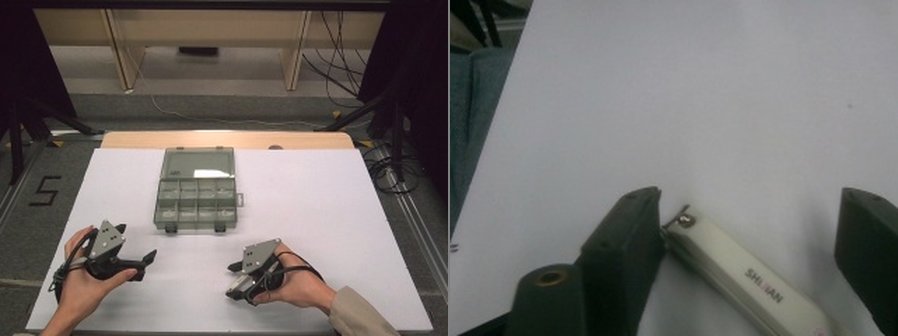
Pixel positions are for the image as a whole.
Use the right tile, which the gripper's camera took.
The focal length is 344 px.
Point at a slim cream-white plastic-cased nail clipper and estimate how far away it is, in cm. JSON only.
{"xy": [764, 294], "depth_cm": 9.3}
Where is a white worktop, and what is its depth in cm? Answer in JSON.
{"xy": [764, 95], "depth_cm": 14.4}
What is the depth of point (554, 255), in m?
0.102
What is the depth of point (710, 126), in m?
0.136
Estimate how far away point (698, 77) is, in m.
0.148
